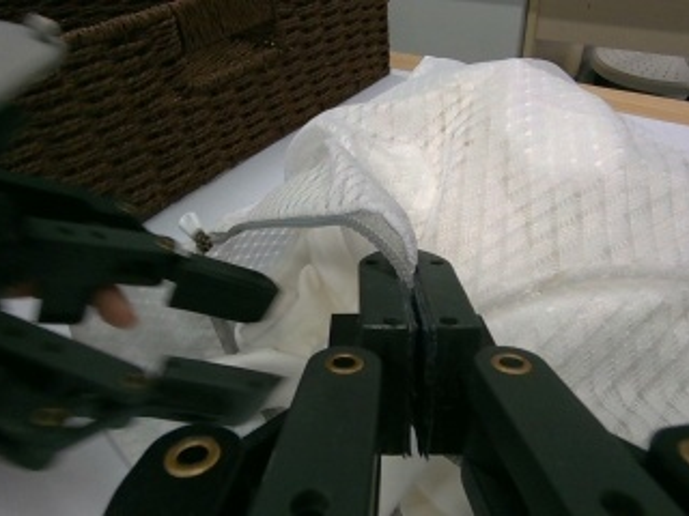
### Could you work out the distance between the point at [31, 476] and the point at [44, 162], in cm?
16.4 centimeters

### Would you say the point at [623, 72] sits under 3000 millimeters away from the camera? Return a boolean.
True

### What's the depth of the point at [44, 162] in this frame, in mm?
265 millimeters

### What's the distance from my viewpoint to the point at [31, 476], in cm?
19.4 centimeters

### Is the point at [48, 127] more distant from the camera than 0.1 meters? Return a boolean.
True

